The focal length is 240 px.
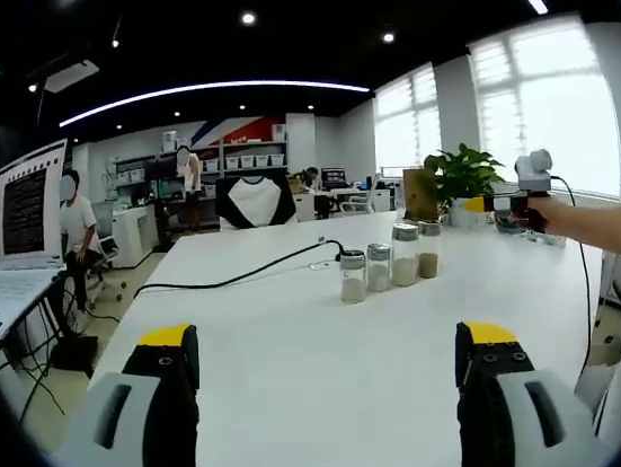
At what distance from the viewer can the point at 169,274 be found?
56.6 cm

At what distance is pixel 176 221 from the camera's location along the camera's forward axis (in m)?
4.110

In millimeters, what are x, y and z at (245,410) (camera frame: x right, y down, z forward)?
(-73, 188, 194)

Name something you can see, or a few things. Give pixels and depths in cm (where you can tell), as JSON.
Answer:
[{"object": "black cable", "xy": [242, 276]}, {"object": "white table", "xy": [299, 350], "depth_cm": 29.6}]

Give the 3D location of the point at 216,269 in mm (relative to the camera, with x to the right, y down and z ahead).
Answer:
(-256, 98, 608)

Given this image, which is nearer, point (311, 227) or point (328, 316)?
point (328, 316)

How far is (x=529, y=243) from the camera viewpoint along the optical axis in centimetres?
57.1

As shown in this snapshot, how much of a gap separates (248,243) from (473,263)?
0.747 m

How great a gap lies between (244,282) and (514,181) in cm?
260.7

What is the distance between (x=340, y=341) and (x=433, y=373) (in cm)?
13.7

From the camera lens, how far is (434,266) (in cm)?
46.4

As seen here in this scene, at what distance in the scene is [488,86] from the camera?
168.0 cm

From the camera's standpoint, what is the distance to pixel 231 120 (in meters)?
4.719

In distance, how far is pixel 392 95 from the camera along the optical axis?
11.109 feet

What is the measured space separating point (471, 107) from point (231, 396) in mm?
3085

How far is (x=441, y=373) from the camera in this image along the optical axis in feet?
0.700

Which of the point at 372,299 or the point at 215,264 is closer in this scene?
the point at 372,299
